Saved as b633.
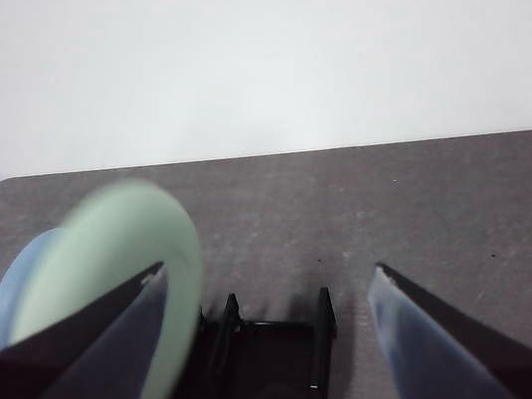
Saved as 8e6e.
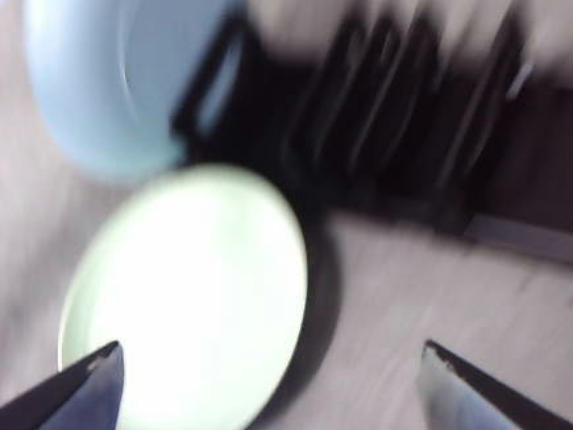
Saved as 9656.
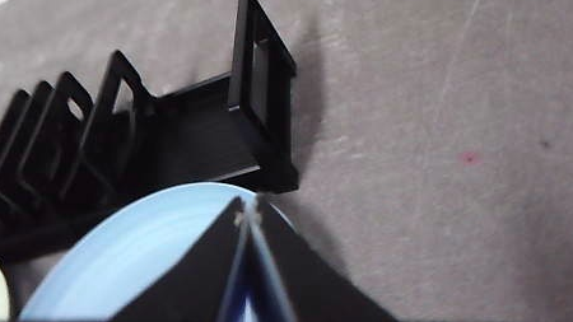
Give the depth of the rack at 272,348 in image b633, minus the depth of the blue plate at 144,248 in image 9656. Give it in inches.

6.3 inches

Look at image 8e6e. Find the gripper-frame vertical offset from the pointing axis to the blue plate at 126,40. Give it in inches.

up 2.2 inches

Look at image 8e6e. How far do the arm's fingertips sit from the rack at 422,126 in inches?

around 10.4 inches

